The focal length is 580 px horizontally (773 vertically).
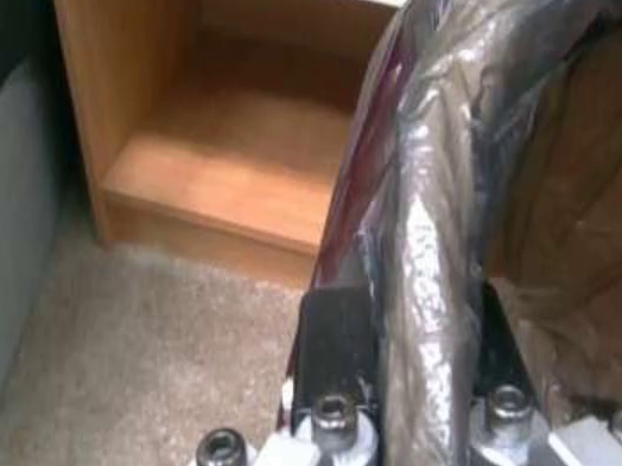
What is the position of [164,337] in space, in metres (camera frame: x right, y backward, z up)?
(-0.155, -0.624, -0.084)

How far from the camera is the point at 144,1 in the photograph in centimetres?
66.4

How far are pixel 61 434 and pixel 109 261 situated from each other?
0.174 metres

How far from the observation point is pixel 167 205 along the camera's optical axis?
0.634 m

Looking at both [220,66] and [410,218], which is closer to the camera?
[410,218]

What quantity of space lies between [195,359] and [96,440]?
110mm

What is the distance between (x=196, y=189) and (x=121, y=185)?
8.0cm

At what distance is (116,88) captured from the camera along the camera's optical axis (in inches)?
25.12

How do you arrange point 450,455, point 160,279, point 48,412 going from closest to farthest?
point 450,455 < point 48,412 < point 160,279

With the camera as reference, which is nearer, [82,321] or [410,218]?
[410,218]

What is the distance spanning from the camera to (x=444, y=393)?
10.0 centimetres

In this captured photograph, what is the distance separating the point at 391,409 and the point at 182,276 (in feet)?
1.945

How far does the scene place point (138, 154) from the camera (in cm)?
67.2

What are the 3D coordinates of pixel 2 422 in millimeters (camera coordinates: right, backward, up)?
(-289, -554, -134)

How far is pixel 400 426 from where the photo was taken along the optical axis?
10.1 cm

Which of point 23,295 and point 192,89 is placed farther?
point 192,89

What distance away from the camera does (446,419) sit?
0.099m

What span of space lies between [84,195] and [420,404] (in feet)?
2.278

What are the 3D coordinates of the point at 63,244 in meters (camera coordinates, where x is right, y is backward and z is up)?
(-0.284, -0.681, -0.011)

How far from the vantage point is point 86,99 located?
588 millimetres

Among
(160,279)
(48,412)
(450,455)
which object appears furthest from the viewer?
(160,279)

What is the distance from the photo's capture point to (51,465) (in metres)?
0.533

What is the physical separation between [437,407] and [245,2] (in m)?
0.769
